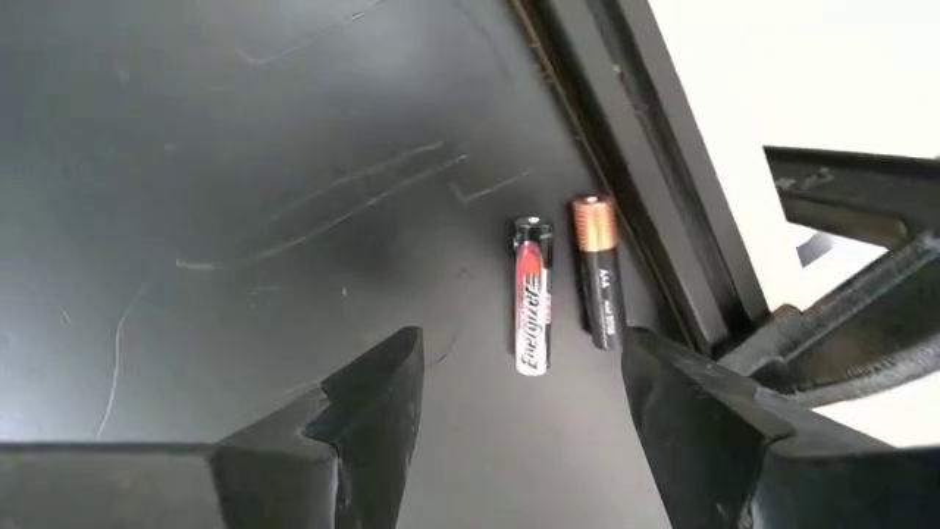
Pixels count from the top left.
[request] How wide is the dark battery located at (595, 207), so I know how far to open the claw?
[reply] 1.0 centimetres
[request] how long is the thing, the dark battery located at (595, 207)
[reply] 4.3 centimetres
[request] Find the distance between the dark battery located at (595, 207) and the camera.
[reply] 12.2 centimetres
